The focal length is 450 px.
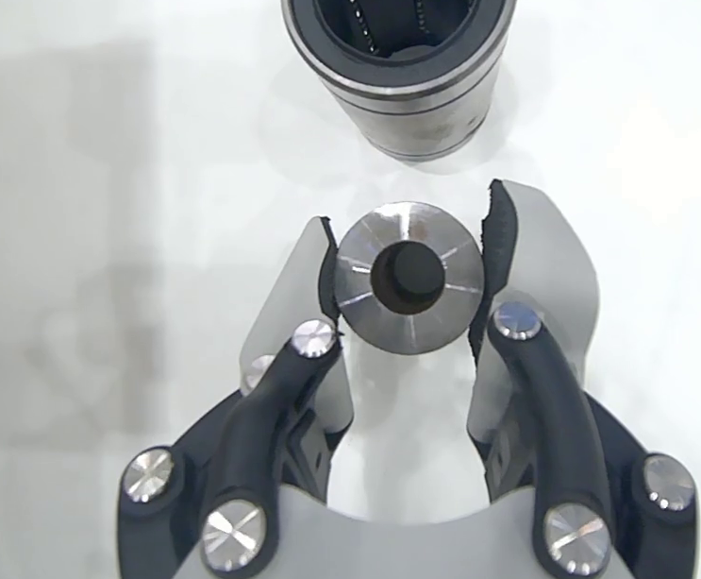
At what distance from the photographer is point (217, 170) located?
6.81 inches

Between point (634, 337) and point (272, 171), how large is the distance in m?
0.141

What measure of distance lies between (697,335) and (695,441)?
0.118ft

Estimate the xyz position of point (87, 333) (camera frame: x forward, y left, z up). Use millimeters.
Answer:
(192, 102, -16)

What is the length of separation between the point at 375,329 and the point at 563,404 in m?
0.051

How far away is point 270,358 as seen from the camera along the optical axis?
0.092 meters

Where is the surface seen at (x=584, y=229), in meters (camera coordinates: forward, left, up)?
(0.142, -0.078, 0.020)

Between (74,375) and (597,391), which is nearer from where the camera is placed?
(597,391)

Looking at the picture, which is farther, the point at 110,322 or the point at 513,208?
the point at 110,322

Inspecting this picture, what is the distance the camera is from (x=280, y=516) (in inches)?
2.71

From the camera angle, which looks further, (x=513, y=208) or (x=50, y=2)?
(x=50, y=2)

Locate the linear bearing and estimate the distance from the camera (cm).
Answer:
(398, 26), 13.1 cm

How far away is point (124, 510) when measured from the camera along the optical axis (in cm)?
7.9

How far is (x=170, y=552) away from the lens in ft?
0.245

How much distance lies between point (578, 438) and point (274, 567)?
1.79 inches

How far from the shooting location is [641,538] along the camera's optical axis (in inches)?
2.47

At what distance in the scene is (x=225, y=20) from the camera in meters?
0.166

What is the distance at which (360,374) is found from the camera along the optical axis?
0.167 meters

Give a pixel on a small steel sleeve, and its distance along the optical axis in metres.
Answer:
(408, 311), 0.109 metres
